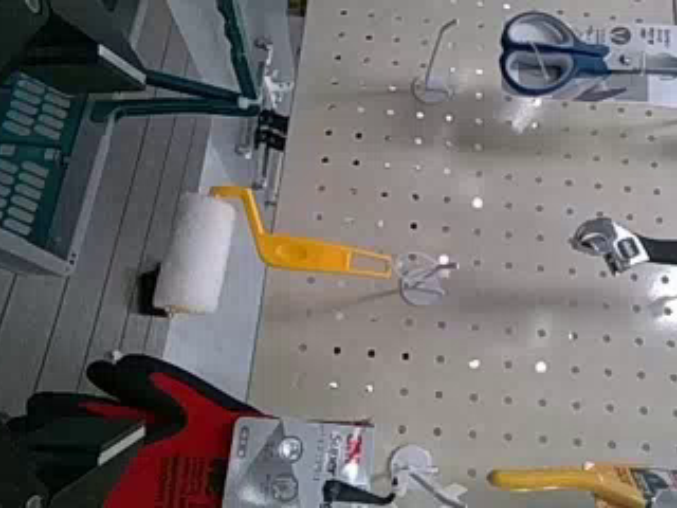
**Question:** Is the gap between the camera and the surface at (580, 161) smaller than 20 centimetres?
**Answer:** no

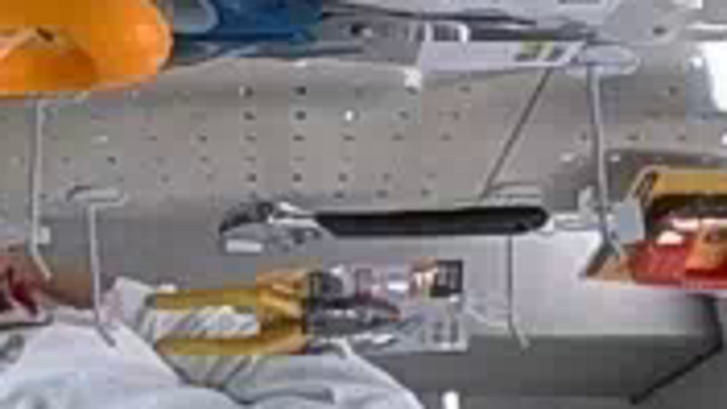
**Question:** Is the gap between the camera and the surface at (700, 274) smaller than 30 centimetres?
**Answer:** no

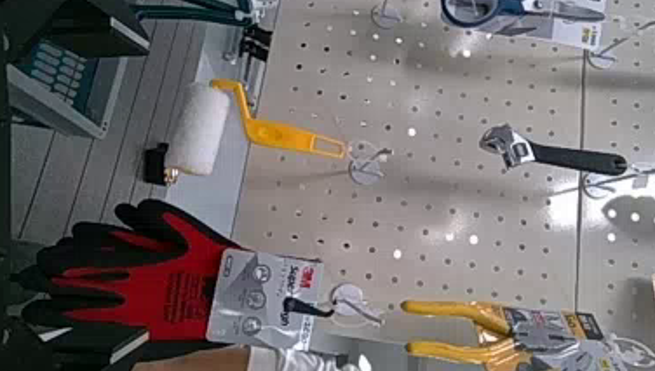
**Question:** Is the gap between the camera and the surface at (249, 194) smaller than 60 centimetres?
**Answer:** yes

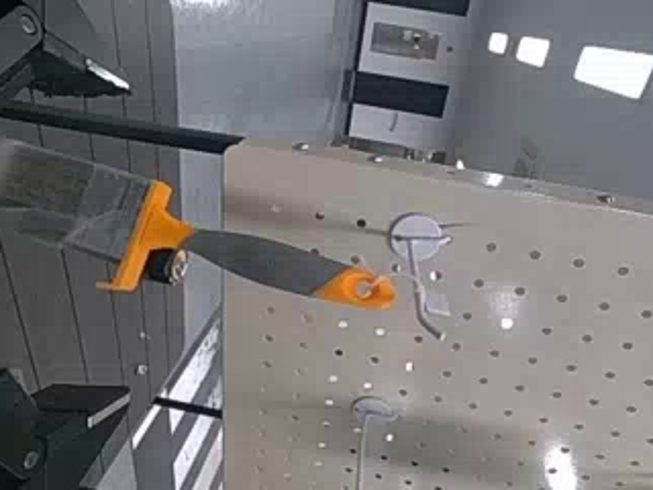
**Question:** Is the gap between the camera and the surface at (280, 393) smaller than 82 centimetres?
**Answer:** yes

